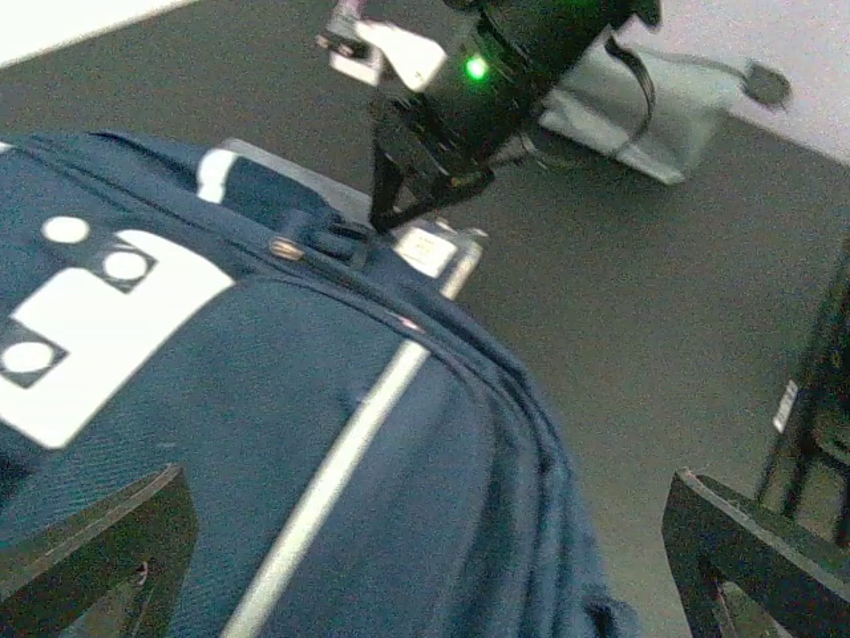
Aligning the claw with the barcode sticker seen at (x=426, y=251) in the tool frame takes 0.004m left and 0.046m down.
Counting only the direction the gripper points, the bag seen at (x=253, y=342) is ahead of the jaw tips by 0.144m.
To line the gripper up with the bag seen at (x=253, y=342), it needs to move 0.084m left.
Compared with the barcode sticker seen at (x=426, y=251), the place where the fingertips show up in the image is lower.
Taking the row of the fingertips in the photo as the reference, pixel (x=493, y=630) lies below it.
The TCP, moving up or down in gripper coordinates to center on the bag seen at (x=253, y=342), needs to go 0.043m down.
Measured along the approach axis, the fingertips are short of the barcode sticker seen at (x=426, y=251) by 0.291m.
